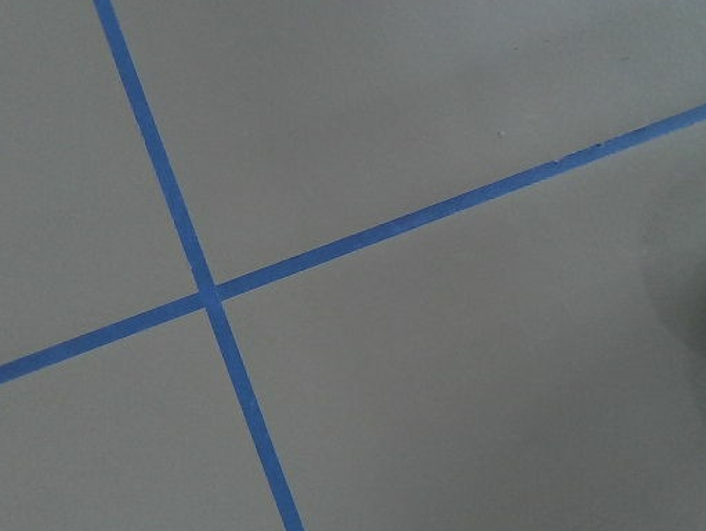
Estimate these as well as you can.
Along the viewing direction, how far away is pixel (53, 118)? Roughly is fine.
40 centimetres

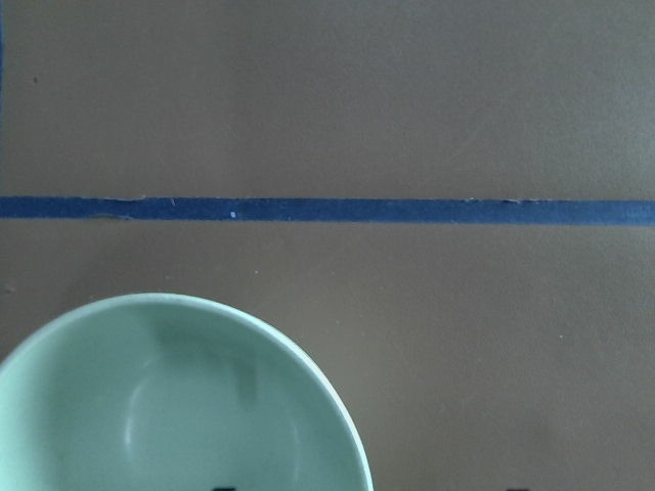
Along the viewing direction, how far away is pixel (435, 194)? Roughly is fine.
20 centimetres

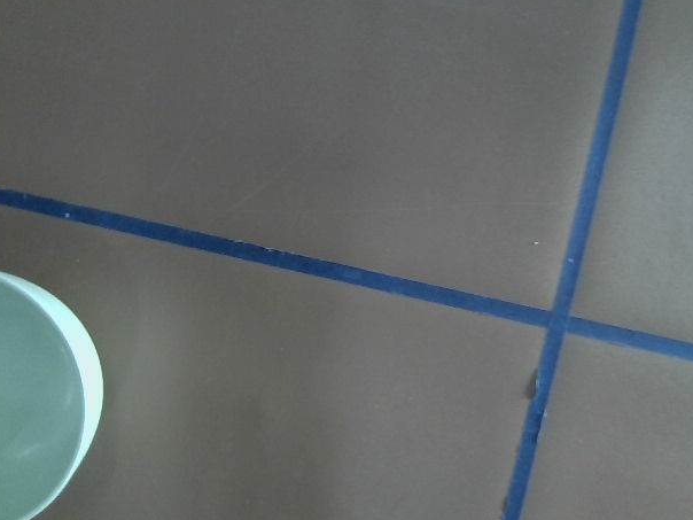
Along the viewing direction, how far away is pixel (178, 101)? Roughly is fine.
30 centimetres

